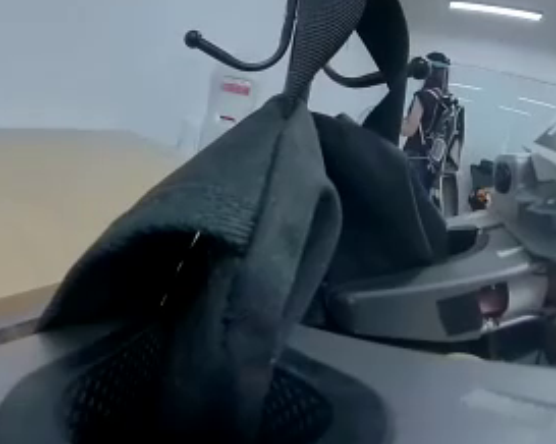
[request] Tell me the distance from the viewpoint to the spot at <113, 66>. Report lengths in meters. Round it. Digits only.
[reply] 1.12
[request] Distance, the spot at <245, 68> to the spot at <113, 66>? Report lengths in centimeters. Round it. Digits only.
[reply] 118
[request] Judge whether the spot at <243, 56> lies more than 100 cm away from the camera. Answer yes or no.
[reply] yes
